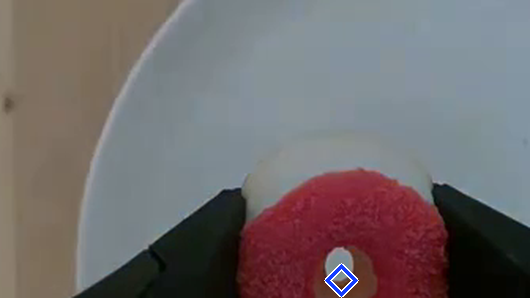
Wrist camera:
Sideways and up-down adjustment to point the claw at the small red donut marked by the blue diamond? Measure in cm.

Right 0.0 cm, down 0.3 cm

